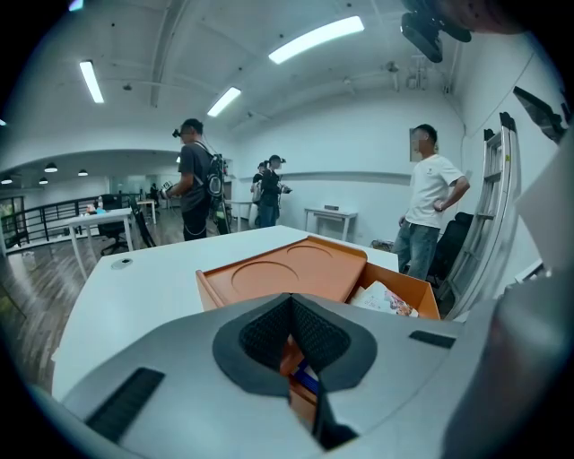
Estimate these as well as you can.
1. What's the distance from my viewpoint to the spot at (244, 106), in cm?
about 259.3cm
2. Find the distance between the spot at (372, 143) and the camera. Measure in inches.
about 73.2in
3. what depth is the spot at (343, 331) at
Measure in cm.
about 5.9cm
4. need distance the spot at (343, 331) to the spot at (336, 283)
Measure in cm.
about 10.2cm
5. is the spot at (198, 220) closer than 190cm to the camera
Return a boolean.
true
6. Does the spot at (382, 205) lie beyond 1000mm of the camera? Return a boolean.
true
